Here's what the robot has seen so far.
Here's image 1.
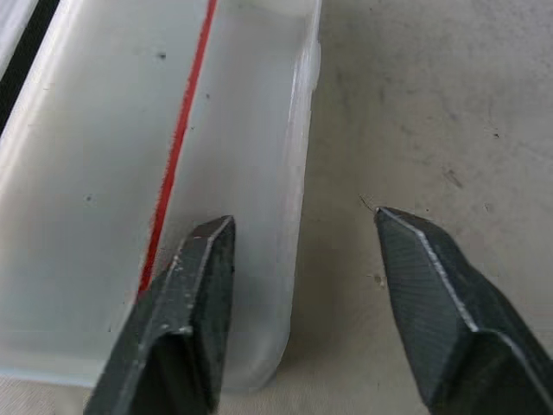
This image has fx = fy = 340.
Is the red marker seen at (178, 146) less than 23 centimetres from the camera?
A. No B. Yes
B
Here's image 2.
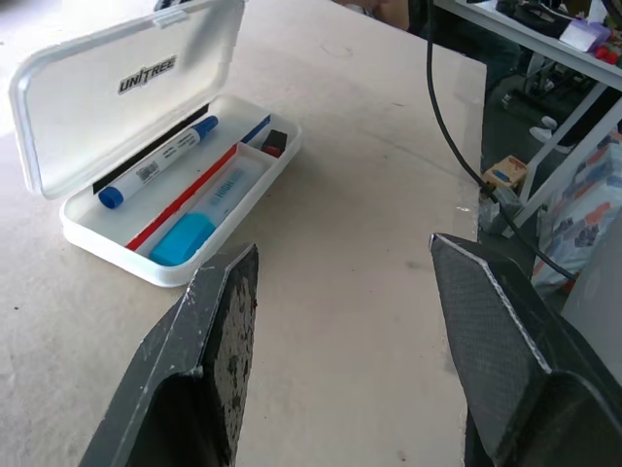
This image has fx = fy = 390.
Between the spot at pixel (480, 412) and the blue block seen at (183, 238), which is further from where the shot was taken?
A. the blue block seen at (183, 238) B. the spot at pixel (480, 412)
A
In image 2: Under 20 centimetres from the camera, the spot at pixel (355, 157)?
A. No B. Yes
A
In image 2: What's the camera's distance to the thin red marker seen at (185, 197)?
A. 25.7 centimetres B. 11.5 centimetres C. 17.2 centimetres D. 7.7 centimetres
A
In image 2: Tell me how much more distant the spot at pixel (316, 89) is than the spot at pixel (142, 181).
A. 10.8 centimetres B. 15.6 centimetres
B
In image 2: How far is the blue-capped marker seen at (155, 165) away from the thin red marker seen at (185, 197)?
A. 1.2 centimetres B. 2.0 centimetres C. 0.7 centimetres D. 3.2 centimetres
D
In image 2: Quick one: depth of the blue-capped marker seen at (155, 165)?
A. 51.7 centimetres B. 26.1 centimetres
B
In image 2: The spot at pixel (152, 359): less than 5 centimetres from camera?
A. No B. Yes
A
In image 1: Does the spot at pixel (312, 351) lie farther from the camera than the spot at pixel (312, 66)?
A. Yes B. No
B
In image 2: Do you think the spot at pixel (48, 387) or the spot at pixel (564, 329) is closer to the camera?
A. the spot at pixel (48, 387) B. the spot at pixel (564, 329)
B
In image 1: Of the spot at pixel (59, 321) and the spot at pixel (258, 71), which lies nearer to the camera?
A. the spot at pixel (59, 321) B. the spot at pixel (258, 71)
A
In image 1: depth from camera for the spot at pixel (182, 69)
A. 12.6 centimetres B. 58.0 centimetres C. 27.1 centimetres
A
